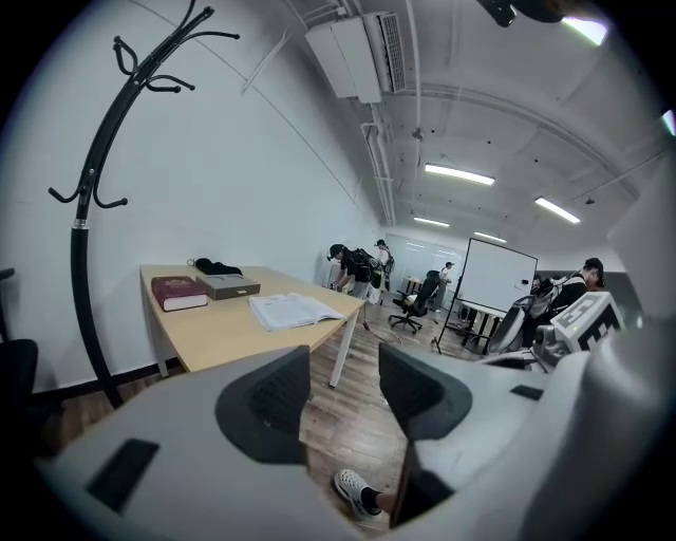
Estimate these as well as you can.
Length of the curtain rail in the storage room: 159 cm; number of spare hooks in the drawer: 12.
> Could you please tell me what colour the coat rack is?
Black
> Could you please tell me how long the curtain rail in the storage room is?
159 cm
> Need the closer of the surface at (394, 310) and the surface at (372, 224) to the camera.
the surface at (394, 310)
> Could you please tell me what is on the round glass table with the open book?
The table with the open book is actually a rectangular one with a light wood-coloured top.
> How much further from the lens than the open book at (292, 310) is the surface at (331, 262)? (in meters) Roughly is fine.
2.3 m
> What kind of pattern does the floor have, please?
Wood-grain planks
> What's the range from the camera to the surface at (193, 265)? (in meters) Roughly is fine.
0.8 m
